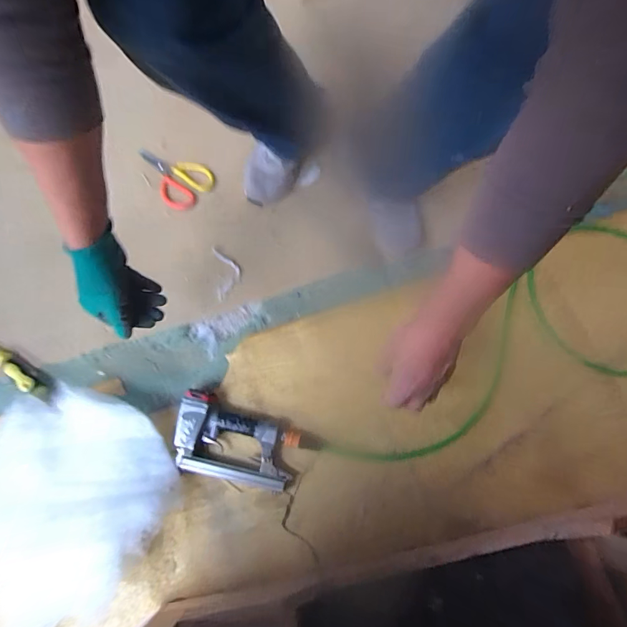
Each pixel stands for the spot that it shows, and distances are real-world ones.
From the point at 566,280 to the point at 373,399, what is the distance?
0.438 m

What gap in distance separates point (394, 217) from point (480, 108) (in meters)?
0.303

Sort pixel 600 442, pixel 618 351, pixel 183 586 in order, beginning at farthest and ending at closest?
pixel 618 351, pixel 600 442, pixel 183 586

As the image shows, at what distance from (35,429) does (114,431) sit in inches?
4.92

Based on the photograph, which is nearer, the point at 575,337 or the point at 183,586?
the point at 183,586

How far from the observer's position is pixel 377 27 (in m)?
0.574

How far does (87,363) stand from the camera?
679mm

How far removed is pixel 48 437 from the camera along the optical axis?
598mm

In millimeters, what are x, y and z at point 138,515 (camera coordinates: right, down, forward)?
(-259, 299, 550)

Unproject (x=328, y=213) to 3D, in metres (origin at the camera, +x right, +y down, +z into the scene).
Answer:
(0.028, -0.193, 0.717)

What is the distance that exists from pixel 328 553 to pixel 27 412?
53.4 cm

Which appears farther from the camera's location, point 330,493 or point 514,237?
point 330,493

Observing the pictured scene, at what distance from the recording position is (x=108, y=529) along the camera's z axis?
540 mm

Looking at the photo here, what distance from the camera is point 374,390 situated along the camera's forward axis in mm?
682

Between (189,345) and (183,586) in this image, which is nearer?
(183,586)

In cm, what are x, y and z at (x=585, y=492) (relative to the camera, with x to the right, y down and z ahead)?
(42.3, 27.9, 57.8)

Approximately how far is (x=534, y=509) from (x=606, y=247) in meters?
0.506

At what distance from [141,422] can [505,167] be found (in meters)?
0.615

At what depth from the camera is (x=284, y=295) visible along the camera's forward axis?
709 mm

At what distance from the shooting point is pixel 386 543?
0.587 metres

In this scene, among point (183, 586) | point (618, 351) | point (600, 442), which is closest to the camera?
point (183, 586)

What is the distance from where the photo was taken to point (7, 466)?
57.4 cm

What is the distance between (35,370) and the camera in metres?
0.666
